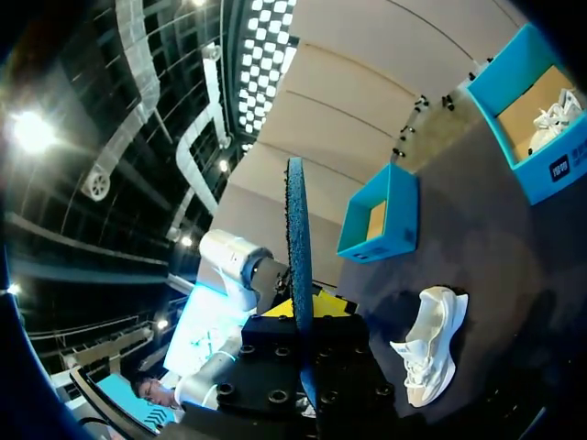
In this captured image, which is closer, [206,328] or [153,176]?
[206,328]

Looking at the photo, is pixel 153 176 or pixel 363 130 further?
pixel 153 176

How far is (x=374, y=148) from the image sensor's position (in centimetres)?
240.5

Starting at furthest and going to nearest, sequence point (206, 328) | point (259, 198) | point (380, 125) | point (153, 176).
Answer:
point (153, 176)
point (380, 125)
point (259, 198)
point (206, 328)

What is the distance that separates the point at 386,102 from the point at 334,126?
0.83 metres

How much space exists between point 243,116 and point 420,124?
5.10m

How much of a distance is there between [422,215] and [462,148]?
27.9 centimetres

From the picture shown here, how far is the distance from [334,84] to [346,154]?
971 mm

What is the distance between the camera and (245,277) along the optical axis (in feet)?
1.12

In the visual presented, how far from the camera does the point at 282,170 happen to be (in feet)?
7.16

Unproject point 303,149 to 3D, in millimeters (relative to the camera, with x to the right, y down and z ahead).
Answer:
(-42, -973, 2355)

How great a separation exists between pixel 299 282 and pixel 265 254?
0.976 ft

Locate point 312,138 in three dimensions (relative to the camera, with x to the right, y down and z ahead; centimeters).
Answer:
(7.6, -111.5, 231.3)

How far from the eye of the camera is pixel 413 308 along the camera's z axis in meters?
0.46

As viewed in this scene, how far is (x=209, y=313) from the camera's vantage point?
63.08 inches

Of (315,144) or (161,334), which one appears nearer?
(315,144)

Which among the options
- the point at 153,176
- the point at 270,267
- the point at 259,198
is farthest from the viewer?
the point at 153,176

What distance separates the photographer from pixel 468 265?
1.092 feet

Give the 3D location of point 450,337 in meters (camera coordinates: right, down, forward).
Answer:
(0.317, 0.247, 0.281)

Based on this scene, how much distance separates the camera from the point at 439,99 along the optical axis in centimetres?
153.0

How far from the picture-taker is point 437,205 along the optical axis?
20.01 inches

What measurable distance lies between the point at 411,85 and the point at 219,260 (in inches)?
107.27

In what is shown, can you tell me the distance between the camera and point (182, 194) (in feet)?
16.43
